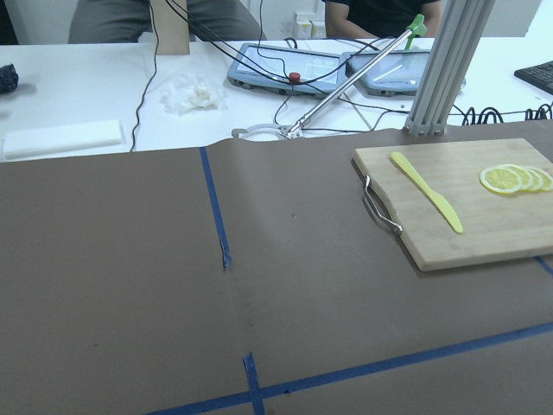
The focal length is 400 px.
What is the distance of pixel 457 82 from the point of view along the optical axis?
65.2 cm

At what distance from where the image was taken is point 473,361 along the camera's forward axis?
1.319 feet

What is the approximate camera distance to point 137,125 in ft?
2.847

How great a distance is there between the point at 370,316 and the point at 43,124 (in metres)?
0.774

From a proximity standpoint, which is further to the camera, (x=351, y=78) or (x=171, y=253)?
(x=351, y=78)

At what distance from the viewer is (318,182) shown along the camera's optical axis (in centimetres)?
66.1

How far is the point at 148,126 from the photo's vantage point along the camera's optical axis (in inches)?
34.03

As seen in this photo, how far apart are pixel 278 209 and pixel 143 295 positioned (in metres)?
0.231

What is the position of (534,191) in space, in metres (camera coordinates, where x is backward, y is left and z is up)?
(-0.621, -0.399, 0.028)

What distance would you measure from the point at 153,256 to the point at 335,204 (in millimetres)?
277

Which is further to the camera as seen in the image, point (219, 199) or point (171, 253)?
point (219, 199)

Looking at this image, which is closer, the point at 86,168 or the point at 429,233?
the point at 429,233

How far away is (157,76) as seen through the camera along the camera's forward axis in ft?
3.547

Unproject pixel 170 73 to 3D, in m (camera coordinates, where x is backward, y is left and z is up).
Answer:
(-1.106, 0.293, 0.376)

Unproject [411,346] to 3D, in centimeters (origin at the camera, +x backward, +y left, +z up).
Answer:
(-41.4, -13.9, -14.1)

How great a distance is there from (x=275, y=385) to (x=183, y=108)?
726 millimetres

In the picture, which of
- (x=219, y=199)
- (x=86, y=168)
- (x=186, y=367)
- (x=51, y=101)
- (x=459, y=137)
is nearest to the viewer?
(x=186, y=367)

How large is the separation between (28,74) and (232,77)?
0.529m

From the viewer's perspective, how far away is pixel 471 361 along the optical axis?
1.319 feet

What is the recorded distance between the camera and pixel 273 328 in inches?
16.74

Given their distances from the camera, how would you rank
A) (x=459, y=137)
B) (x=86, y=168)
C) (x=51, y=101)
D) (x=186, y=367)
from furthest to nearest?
(x=51, y=101), (x=459, y=137), (x=86, y=168), (x=186, y=367)

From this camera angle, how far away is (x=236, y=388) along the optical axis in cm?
36.9

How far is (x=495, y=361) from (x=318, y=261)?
8.56 inches
